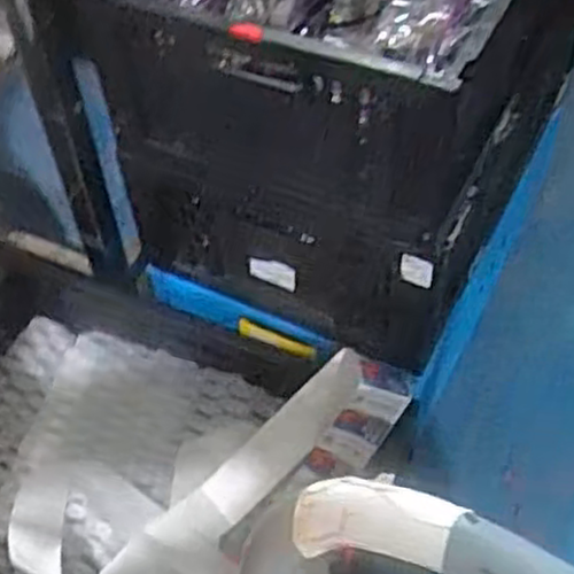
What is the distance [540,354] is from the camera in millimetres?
1320

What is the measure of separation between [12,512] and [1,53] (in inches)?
43.20

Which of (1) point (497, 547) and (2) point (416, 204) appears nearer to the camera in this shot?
(1) point (497, 547)

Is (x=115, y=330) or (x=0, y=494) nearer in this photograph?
(x=0, y=494)

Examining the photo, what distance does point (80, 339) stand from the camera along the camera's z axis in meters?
1.202

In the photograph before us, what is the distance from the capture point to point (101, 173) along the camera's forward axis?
3.495 ft

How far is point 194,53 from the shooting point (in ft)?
2.751

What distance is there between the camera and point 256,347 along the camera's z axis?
3.788 feet

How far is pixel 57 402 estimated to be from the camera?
1.141 m

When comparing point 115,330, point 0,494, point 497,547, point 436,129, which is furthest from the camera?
point 115,330

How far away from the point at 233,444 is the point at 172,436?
8.1cm

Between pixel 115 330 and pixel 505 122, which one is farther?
pixel 115 330

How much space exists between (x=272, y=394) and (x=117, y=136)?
0.376 metres

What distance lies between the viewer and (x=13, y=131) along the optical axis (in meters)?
1.686

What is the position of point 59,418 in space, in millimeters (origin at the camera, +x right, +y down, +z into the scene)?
(-298, 171, 1125)

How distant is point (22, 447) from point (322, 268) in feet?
1.459

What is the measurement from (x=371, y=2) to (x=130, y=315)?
54.3cm

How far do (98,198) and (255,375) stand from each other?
30.6 cm

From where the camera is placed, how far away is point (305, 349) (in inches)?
44.59

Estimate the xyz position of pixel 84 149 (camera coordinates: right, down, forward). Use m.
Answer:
(-0.247, -0.167, 1.043)

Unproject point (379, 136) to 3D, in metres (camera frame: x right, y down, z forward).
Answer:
(0.086, -0.143, 0.824)

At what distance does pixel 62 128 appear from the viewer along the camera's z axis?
3.348 ft

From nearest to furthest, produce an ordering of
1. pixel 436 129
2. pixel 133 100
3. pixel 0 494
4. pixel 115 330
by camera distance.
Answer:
pixel 436 129 → pixel 133 100 → pixel 0 494 → pixel 115 330
